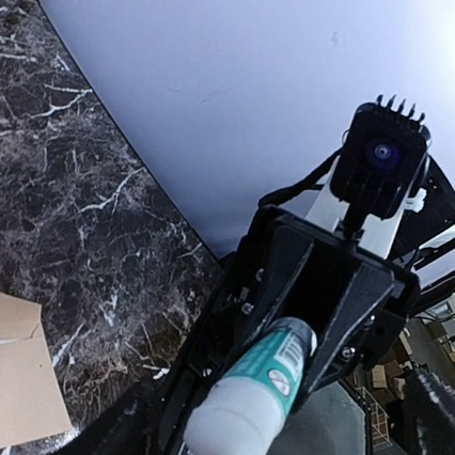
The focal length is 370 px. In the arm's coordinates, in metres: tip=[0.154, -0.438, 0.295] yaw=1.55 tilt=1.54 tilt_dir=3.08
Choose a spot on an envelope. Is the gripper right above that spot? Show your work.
Envelope: at (2, 401)
Going straight down, the gripper lands at: (283, 394)
Error right in the image ≈ -0.012 m
Error up in the image ≈ 0.057 m
Image right, in the arm's axes = (cos(yaw), sin(yaw)) = (cos(1.55), sin(1.55)) = (0.021, 1.000)
Image up, in the arm's axes = (-sin(yaw), cos(yaw)) = (-1.000, 0.021)
Move = error right × image right + error up × image up = -0.012 × (0.021, 1.000) + 0.057 × (-1.000, 0.021) = (-0.057, -0.011) m
Target = tip + move = (0.154, -0.438) + (-0.057, -0.011) = (0.097, -0.449) m
Length of the move = √((-0.057)² + (-0.011)²) = 0.058 m
Lined up (within 0.02 m)? 0.058 ≥ 0.02, so no
